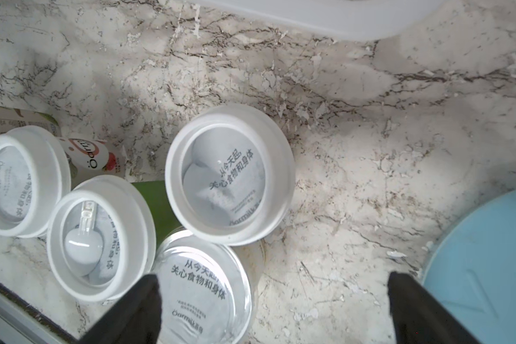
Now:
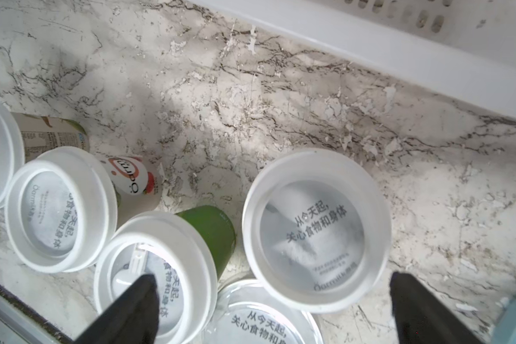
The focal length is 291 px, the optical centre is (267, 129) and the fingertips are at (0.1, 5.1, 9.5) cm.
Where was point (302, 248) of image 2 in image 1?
[223, 194]
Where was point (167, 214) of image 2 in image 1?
[113, 178]
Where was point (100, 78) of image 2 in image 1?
[68, 73]
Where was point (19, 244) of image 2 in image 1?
out of view
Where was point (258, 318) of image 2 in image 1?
[194, 266]
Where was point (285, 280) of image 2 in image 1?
[204, 220]
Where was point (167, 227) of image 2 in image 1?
[108, 186]
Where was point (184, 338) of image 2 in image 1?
[124, 284]
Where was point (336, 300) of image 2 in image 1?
[243, 228]
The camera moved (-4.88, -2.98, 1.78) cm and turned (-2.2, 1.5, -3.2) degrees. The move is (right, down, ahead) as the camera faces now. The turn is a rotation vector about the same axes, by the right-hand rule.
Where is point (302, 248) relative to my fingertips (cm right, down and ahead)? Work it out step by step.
Same point in image 1: (223, 194)
Lens distortion: small
Without the rotation = (223, 194) rotated by (2.2, -1.5, 3.2) degrees = (212, 180)
Parallax in x = 212 - 302 = -90 px
Pixels from centre = 212 - 267 = -55 px
Depth = (focal length * move right - pixels from centre * move ahead) / parallax = (291 * (-4.88) - (-55) * 1.78) / (-90) = (-1420.08 - (-97.9)) / (-90) = -1322.18 / (-90) = 14.7 cm
Right of the camera ≈ 1.8 cm
Down from the camera ≈ 5.7 cm
Offset = (right, down, depth) - fingertips = (1.8, 5.7, 14.7) - (0.1, 5.1, 9.5) = (1.7, 0.6, 5.2) cm
Between the fingers? no
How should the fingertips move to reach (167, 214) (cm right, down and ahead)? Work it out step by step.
Same point in image 1: (113, 178)
Lens distortion: small
Without the rotation = (113, 178) rotated by (2.2, -1.5, 3.2) degrees = (102, 158)
Parallax in x = 102 - 167 = -65 px
Pixels from centre = 102 - 267 = -165 px
Depth = (focal length * move right - pixels from centre * move ahead) / parallax = (291 * (-4.88) - (-165) * 1.78) / (-65) = (-1420.08 - (-293.7)) / (-65) = -1126.38 / (-65) = 17.3 cm
Right of the camera ≈ -6.0 cm
Down from the camera ≈ 4.8 cm
Offset = (right, down, depth) - fingertips = (-6.0, 4.8, 17.3) - (0.1, 5.1, 9.5) = (-6.1, -0.3, 7.8) cm
Between the fingers? no
